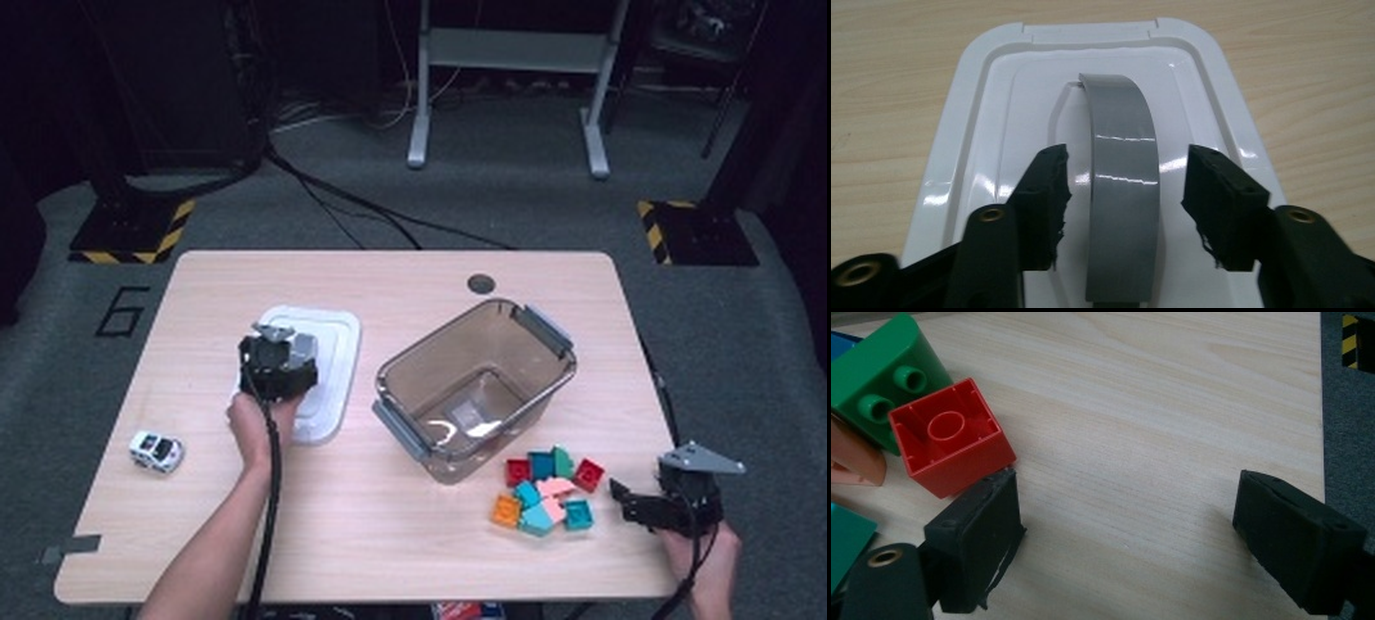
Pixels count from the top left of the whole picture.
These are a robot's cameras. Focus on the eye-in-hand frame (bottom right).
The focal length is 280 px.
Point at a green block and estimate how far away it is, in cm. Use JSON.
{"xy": [886, 384], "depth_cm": 10.0}
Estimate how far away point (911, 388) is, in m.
0.105
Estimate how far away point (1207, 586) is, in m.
0.093
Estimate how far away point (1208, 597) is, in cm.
9.2
